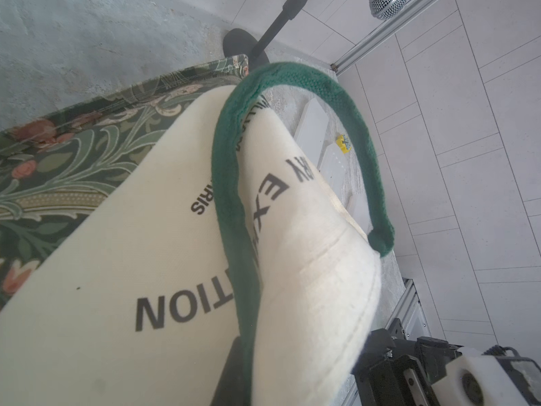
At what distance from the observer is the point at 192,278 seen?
124 millimetres

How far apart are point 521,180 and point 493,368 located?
680 mm

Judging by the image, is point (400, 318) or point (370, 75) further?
point (370, 75)

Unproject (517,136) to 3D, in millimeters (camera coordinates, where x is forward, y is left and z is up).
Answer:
(614, -606, 152)

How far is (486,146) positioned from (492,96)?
0.381 feet

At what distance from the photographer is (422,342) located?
9.90 inches

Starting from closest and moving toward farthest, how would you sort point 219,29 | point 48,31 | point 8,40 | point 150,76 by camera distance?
point 8,40 → point 48,31 → point 150,76 → point 219,29

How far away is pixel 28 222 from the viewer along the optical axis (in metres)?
0.134

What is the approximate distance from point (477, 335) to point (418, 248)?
0.303 m

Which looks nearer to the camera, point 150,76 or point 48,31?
point 48,31

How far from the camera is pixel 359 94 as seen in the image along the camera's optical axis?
2.757 ft

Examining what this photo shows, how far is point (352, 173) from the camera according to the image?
2.258ft

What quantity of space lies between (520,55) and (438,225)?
43.1cm

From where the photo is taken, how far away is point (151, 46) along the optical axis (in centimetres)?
32.5

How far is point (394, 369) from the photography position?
0.228 meters

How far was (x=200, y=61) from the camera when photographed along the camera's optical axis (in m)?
0.385

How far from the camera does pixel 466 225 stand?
2.352ft

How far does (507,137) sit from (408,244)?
1.248 ft

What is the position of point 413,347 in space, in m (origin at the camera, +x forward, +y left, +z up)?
(0.250, -0.152, -0.145)

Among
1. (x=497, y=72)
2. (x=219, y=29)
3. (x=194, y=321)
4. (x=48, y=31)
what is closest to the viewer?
(x=194, y=321)

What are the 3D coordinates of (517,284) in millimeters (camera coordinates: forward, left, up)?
(670, -680, -211)

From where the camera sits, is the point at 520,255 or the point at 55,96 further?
the point at 520,255

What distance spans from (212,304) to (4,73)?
29.0 cm
